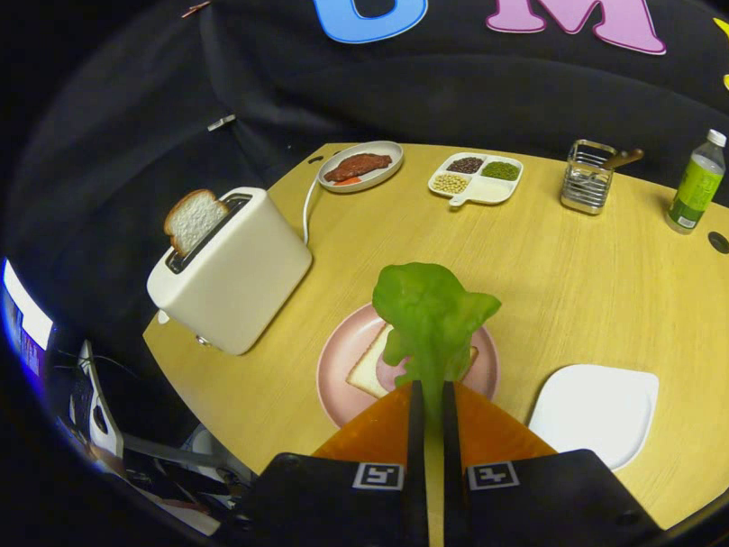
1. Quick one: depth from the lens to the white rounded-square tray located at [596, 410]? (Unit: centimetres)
Approximately 19.5 centimetres.
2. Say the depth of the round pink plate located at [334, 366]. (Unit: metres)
Its depth is about 0.321 metres.
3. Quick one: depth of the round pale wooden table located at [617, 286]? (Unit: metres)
Close to 0.275 metres.
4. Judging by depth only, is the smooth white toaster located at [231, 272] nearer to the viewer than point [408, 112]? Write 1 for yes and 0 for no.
1
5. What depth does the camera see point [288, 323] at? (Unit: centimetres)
The depth is 41.2 centimetres.
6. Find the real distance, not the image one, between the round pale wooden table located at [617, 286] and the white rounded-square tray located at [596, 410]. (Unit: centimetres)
Roughly 19.2 centimetres in a straight line.
